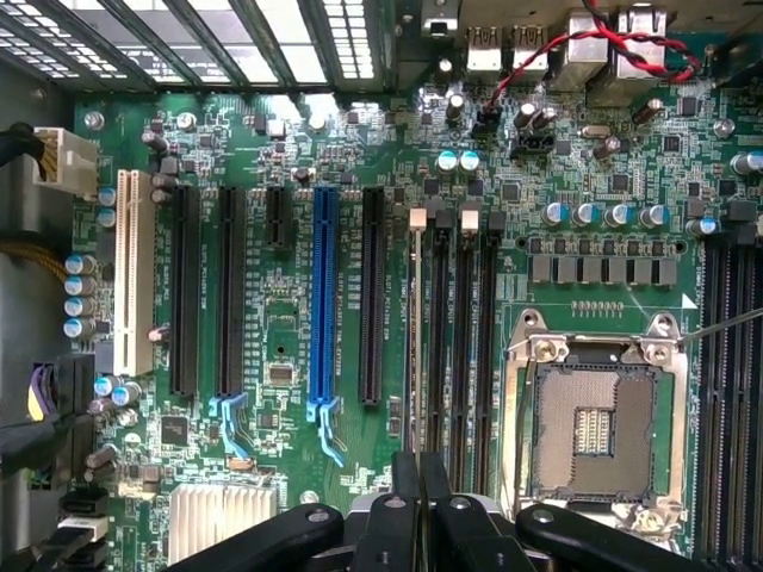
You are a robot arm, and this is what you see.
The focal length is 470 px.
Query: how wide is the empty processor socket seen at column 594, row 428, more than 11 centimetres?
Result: no
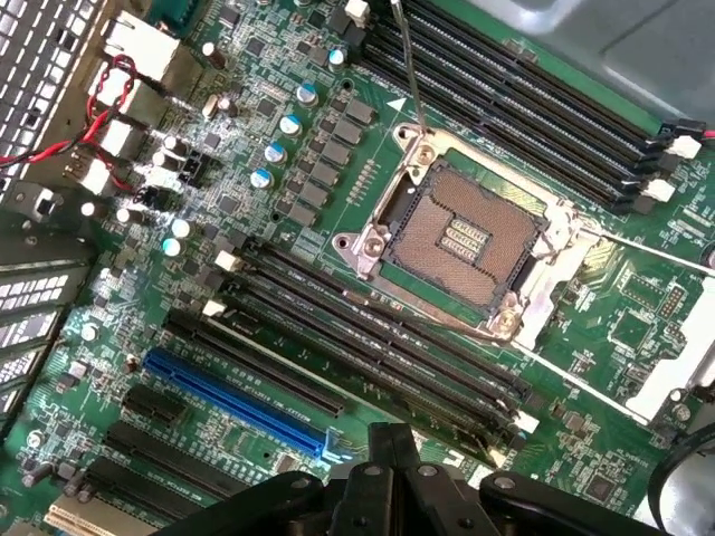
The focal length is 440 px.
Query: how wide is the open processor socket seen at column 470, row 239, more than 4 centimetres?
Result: yes
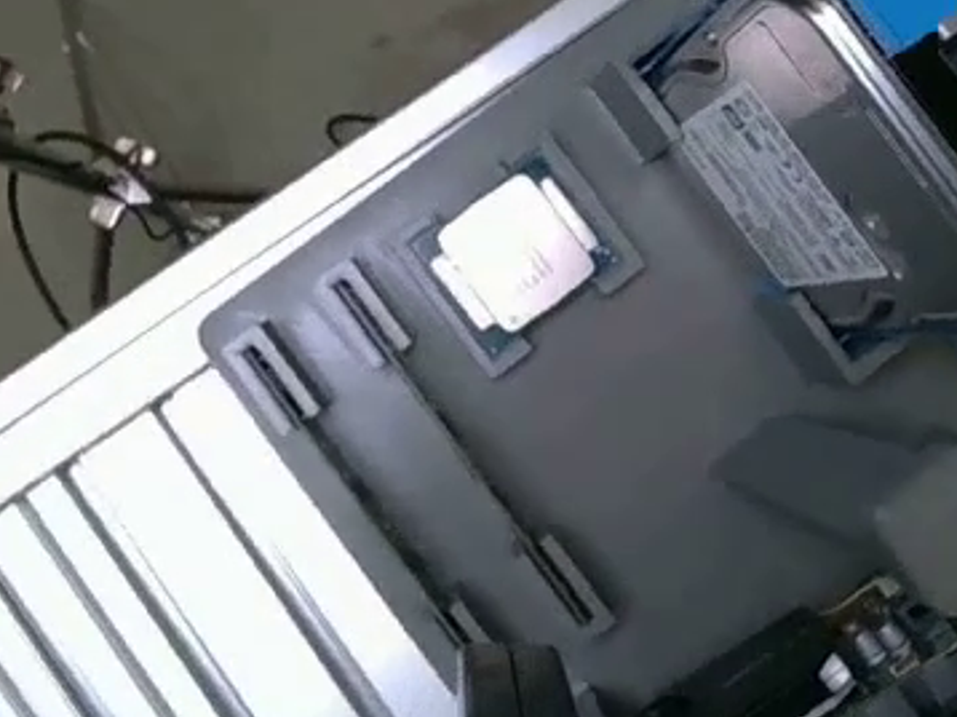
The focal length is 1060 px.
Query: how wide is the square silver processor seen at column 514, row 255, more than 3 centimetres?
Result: yes
